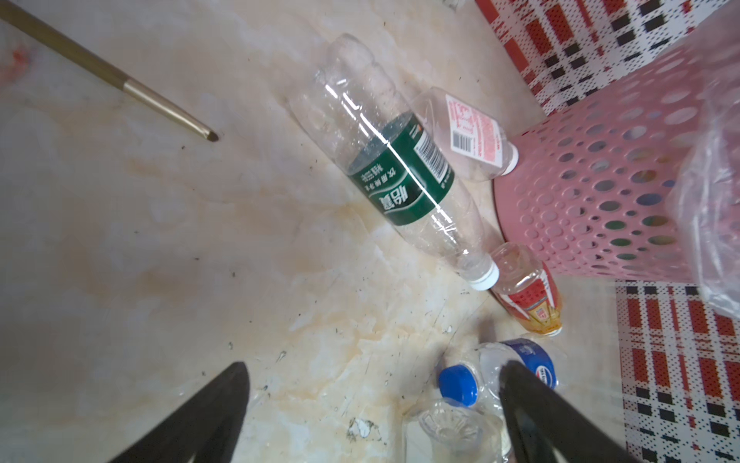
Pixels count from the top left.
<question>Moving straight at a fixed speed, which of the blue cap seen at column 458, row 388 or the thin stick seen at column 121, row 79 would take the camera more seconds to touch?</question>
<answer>the blue cap</answer>
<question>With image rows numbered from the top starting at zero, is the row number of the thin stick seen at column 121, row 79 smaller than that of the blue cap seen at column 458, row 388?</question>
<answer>yes</answer>
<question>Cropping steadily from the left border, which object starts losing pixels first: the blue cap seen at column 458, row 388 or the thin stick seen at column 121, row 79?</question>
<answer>the thin stick</answer>
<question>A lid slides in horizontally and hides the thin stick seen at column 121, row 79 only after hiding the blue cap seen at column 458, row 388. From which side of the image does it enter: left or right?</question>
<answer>right</answer>
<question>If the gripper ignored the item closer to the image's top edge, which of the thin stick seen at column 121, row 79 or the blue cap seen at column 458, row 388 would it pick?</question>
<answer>the blue cap</answer>
